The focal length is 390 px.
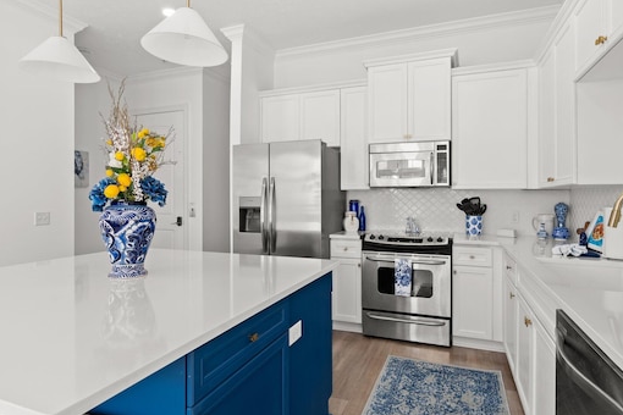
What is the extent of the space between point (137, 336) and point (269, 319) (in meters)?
0.54

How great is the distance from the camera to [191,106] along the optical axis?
5.00 meters

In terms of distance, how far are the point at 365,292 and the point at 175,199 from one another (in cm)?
290

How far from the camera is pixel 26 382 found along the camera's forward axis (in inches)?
30.4

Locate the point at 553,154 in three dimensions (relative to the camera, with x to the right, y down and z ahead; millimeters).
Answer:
(1671, -365, 2657)

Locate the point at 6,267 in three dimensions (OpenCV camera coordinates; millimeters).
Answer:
(-1519, 302, 1992)

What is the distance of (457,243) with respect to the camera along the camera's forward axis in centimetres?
322

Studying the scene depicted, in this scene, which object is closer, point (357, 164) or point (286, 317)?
point (286, 317)

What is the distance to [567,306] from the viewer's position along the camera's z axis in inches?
52.6

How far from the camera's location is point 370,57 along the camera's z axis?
415 cm

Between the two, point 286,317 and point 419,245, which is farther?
point 419,245

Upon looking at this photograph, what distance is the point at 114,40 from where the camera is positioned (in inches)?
165

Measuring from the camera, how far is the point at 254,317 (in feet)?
4.49

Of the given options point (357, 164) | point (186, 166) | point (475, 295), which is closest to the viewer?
point (475, 295)

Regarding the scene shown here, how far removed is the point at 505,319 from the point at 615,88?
1772 mm

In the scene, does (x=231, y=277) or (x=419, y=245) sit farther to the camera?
(x=419, y=245)

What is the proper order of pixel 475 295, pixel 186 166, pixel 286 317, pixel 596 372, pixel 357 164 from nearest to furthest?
pixel 596 372 → pixel 286 317 → pixel 475 295 → pixel 357 164 → pixel 186 166

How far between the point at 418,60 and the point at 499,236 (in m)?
1.73

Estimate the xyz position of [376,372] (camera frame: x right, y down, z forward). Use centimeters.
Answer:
(47, 119, 281)

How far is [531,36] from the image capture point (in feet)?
11.7

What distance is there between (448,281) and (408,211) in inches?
36.1

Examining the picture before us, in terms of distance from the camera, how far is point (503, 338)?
307 centimetres

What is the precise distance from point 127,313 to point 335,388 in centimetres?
176
